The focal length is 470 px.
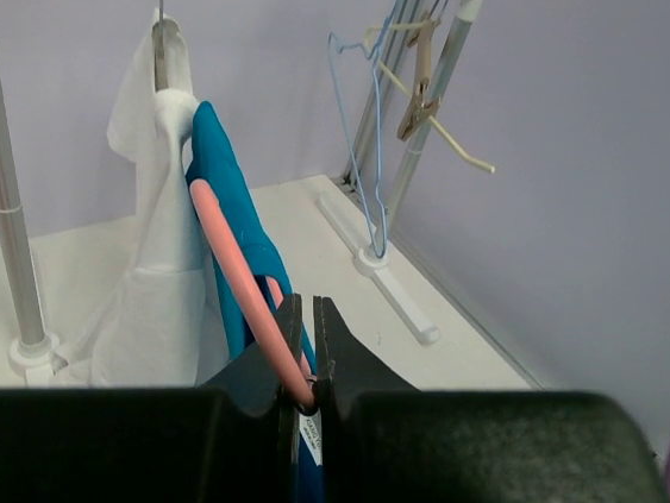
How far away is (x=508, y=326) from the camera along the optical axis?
0.847 meters

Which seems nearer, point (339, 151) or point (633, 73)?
point (633, 73)

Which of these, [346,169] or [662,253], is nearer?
[662,253]

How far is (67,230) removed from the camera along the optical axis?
0.732 m

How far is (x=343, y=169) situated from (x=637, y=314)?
63.1 cm

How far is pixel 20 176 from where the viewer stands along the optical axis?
0.629m

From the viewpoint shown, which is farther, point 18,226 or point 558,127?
point 558,127

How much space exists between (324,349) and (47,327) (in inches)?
25.14

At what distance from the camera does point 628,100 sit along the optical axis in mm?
605

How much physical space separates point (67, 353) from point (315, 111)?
1.943 feet

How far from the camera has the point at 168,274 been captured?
0.316 meters

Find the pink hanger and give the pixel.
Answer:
[239,270]

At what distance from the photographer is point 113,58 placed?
0.600m

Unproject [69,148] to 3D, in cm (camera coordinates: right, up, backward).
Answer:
(-38.0, 14.8, -64.6)

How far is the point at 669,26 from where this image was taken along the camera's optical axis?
1.813ft

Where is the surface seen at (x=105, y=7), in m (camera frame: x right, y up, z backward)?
(-0.283, 0.301, -0.555)

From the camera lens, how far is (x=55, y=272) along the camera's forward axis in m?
0.669
